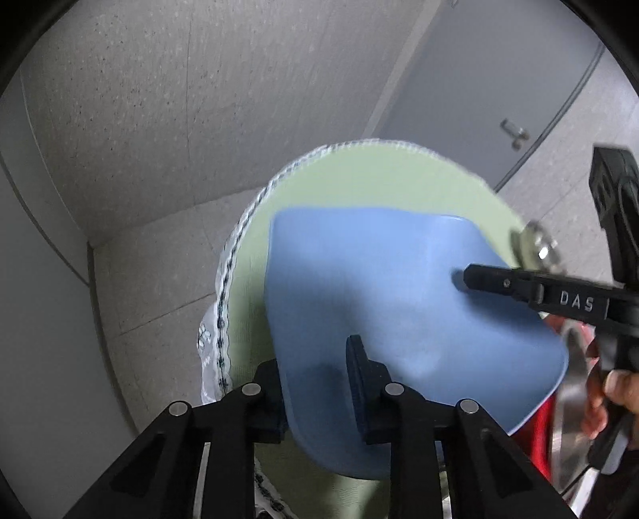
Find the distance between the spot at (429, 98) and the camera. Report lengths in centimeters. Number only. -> 129.8
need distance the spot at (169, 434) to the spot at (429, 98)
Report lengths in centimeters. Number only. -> 194.4
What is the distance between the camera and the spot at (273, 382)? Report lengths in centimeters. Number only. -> 8.9
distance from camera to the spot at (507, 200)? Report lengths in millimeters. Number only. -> 1152
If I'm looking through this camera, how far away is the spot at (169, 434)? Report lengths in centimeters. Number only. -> 5.4
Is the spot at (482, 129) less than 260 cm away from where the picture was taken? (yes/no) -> Yes
